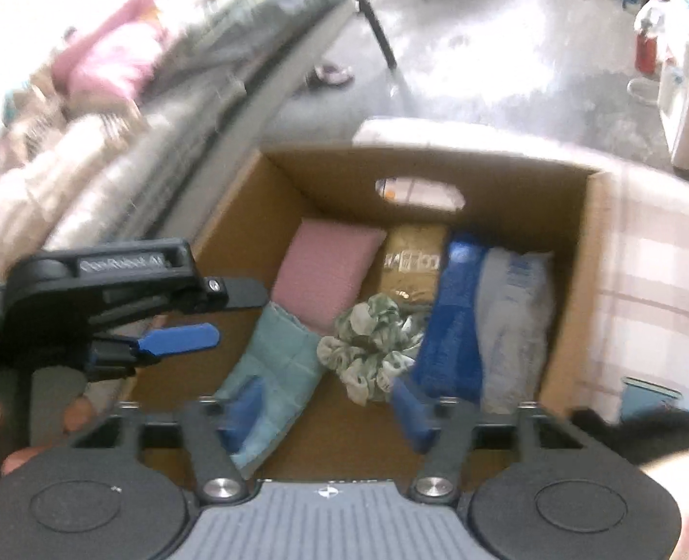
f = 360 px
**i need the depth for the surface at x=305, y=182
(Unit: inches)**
It's 12.9 in away.

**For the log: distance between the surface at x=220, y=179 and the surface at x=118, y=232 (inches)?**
Approximately 11.7 in.

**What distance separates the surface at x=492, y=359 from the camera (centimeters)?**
It's 20.7 cm away.

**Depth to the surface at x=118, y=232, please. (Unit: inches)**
The depth is 19.9 in.

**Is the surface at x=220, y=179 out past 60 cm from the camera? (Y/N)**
Y.

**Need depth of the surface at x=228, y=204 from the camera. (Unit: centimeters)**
The depth is 28.9 cm.

